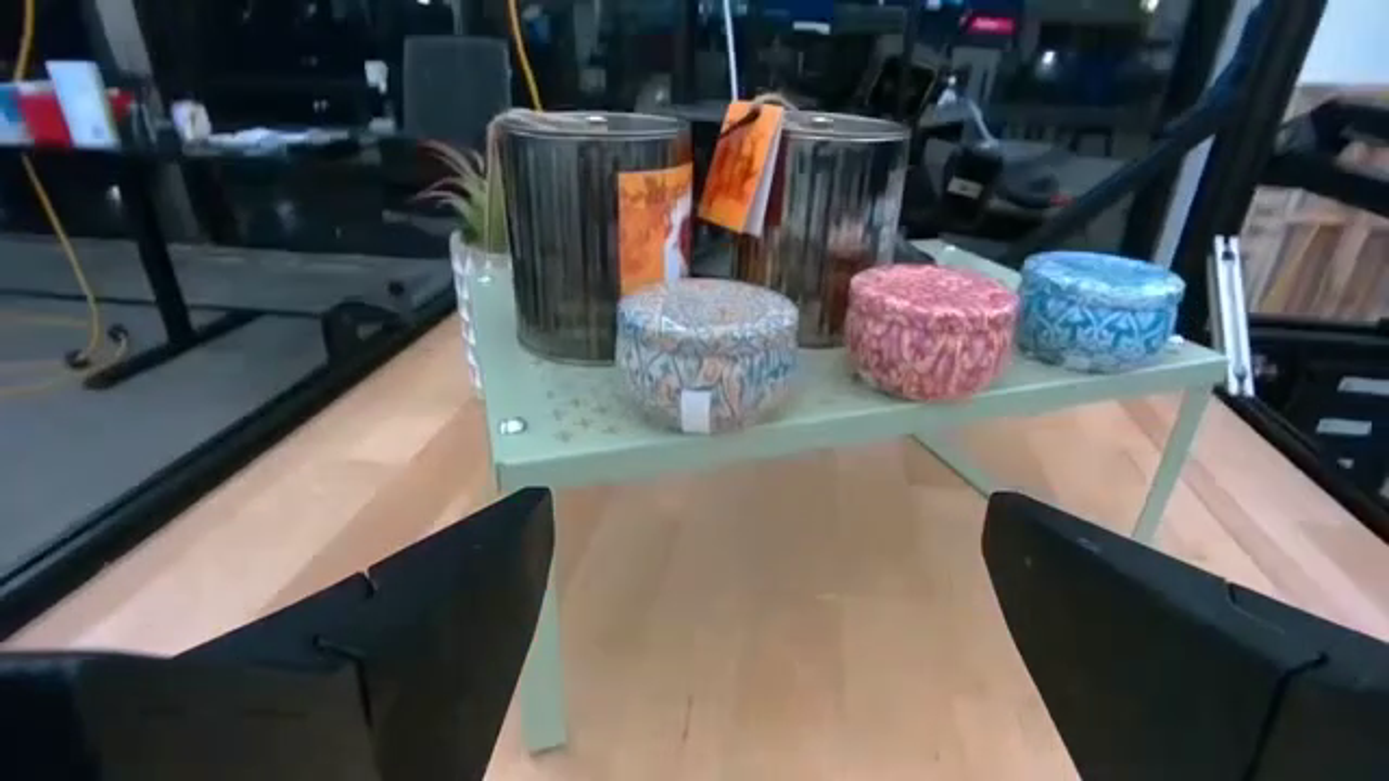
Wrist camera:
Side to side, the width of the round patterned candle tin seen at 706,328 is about 6 centimeters.
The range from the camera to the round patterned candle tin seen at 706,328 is 22 centimeters.
